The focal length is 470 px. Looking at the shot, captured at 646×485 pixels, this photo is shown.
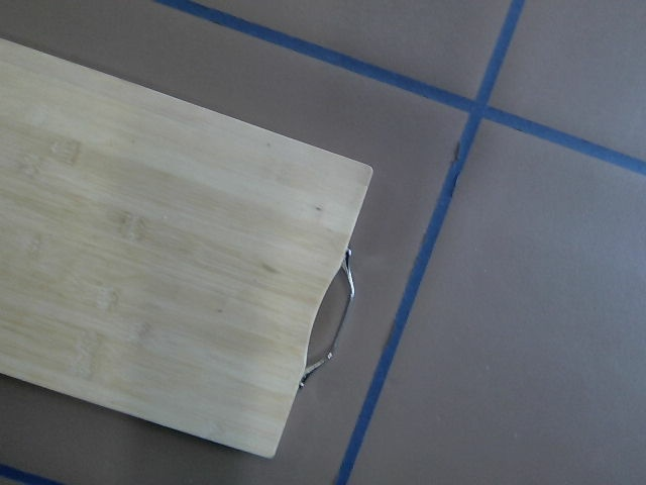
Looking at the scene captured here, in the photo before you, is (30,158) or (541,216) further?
(541,216)

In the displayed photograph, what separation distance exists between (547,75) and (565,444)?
11.80 inches

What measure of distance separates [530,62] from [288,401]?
32.7 centimetres

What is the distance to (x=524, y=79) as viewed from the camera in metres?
0.368

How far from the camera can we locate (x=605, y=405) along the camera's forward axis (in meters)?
0.383

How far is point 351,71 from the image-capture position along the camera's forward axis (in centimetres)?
36.2

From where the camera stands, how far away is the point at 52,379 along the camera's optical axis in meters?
0.351

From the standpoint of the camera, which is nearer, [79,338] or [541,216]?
[79,338]

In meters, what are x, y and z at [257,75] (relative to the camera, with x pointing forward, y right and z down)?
(0.360, -0.050, -0.128)

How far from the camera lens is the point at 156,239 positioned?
1.144 ft

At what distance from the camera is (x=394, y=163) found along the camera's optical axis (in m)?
0.367

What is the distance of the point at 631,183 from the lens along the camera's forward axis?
1.230 feet

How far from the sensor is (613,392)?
382mm

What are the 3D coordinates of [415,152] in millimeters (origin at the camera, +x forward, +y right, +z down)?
(367, 73, -70)

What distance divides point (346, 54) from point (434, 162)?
10.9cm

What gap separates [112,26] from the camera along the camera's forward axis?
35.5 cm

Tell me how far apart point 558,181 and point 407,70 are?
150mm

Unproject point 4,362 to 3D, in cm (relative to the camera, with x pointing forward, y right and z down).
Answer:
(34.8, -23.9, 9.1)

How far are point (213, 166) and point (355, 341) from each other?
0.575 feet

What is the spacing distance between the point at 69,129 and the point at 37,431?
23.5cm
